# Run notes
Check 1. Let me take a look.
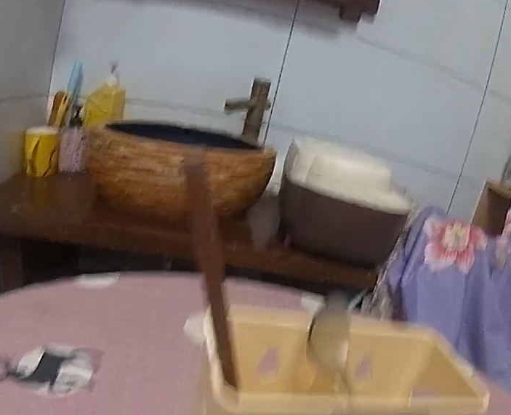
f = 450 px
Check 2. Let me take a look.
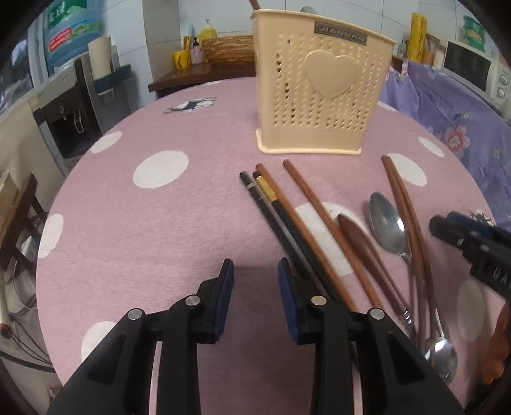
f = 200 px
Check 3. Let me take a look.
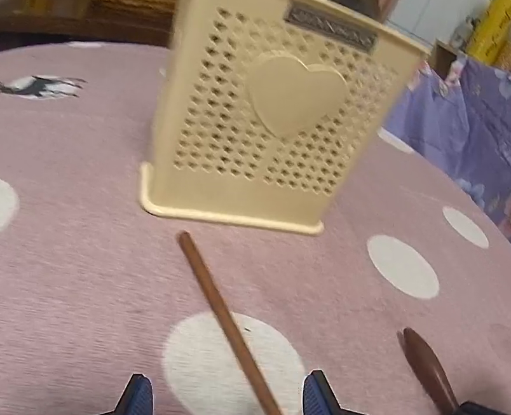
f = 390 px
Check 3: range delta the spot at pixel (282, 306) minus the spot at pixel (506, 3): -694 millimeters
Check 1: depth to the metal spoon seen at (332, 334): 216 millimeters
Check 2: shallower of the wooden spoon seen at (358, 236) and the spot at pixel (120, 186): the wooden spoon seen at (358, 236)
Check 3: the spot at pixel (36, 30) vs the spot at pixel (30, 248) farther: the spot at pixel (36, 30)
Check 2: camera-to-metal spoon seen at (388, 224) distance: 131 millimeters
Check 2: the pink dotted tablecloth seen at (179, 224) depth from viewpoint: 153 millimeters
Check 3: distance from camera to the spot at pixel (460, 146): 942 millimeters
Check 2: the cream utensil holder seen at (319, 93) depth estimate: 153 millimeters
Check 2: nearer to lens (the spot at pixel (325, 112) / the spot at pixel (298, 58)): the spot at pixel (298, 58)
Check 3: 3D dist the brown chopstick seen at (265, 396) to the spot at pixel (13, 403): 112 millimeters
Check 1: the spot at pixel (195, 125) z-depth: 1155 millimeters
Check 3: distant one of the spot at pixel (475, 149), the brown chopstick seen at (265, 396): the spot at pixel (475, 149)
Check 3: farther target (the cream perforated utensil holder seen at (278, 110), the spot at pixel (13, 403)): the cream perforated utensil holder seen at (278, 110)
